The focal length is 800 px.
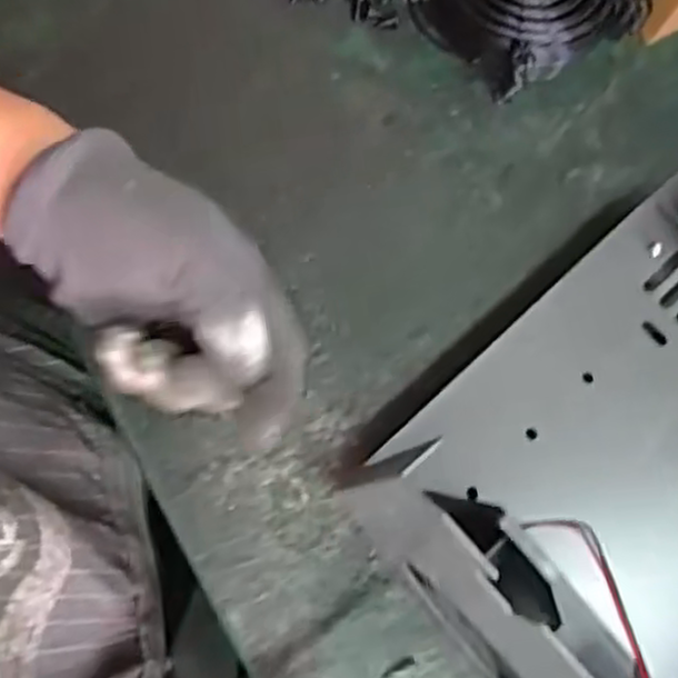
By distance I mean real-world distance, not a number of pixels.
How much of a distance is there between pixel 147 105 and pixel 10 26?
8.3cm

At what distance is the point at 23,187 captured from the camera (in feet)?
0.96

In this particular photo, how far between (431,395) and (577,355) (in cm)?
6.8

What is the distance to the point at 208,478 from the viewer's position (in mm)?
352

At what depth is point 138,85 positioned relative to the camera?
1.278ft

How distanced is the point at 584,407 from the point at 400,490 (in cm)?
8.9

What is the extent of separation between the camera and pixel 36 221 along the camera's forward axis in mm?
296

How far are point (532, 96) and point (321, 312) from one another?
0.522 feet

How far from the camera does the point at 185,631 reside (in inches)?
19.35

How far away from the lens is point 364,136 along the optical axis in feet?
1.29

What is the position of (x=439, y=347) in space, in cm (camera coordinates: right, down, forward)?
(4.6, 0.3, 37.2)

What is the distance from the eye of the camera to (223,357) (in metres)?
0.29

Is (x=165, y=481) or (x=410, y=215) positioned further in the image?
(x=410, y=215)

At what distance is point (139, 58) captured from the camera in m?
0.39

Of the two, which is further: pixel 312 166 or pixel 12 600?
pixel 312 166

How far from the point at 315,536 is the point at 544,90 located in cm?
24.7

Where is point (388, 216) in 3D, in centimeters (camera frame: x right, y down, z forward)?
(2.4, -6.1, 38.7)

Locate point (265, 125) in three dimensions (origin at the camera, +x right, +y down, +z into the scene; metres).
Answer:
(-0.038, -0.109, 0.394)

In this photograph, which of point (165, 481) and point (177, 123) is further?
point (177, 123)

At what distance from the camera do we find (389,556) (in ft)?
1.15

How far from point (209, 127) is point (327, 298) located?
0.349 ft
